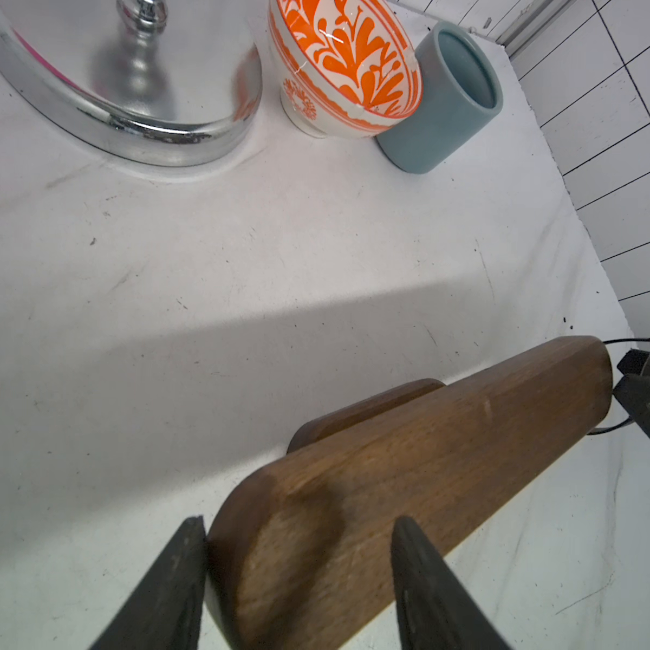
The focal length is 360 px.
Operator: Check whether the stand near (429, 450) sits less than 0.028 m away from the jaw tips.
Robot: no
